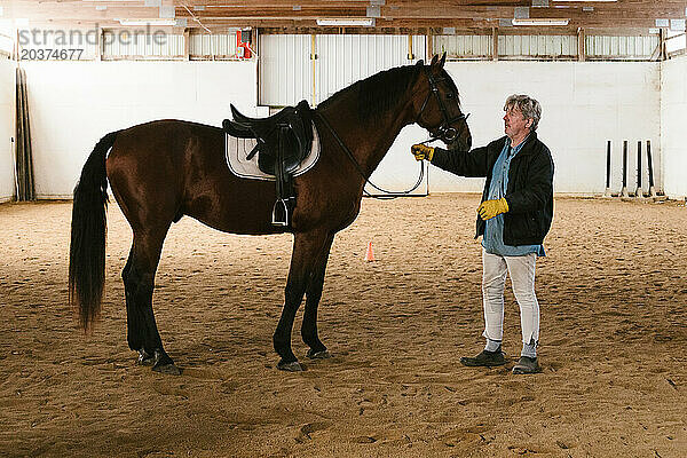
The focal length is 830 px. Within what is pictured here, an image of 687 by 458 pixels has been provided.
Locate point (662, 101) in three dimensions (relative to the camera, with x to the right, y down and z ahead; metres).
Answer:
(8.53, -3.42, 22.08)

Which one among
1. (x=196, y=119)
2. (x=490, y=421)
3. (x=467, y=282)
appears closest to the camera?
(x=490, y=421)

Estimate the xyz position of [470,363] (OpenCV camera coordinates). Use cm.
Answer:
(72, 76, 468)

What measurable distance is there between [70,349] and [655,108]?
2028 cm

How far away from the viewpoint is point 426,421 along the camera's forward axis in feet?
12.1

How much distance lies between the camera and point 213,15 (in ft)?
62.5

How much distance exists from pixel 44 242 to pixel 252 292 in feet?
17.0

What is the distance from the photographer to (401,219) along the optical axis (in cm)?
1470

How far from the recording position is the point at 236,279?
311 inches

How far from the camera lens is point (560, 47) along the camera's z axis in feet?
72.7

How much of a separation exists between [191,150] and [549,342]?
2.55 m

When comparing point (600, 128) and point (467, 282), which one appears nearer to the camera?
point (467, 282)

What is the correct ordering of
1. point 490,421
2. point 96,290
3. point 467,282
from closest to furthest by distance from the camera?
point 490,421 < point 96,290 < point 467,282

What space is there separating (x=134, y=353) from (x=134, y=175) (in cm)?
111

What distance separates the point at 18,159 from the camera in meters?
20.6

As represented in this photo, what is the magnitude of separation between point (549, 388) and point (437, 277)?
12.8ft

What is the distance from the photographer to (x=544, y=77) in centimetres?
2208

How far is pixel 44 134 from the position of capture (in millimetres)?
21219

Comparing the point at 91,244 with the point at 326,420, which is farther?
the point at 91,244

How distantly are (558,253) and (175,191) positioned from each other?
639cm

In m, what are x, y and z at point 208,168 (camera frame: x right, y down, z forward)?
(-0.76, -0.34, 4.64)

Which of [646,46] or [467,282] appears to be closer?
[467,282]

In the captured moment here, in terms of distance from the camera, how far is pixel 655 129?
873 inches
